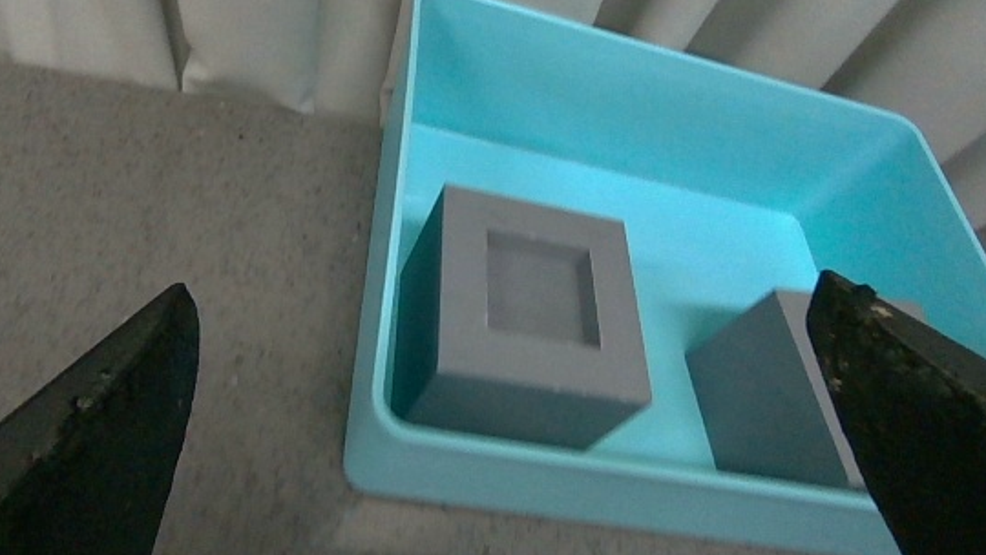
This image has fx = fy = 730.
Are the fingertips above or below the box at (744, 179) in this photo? below
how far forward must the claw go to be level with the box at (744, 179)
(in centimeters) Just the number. 34.2
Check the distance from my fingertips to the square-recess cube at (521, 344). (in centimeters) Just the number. 19.3
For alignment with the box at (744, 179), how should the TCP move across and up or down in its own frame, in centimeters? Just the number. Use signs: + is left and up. (-20.6, -18.3)
